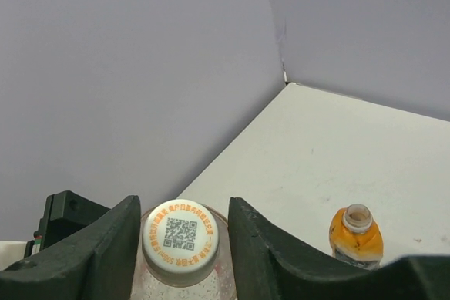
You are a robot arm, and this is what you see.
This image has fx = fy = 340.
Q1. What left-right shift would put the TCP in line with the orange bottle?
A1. 0.198 meters to the right

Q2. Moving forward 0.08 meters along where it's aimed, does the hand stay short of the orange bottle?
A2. yes

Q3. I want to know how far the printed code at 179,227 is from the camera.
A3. 0.129 meters

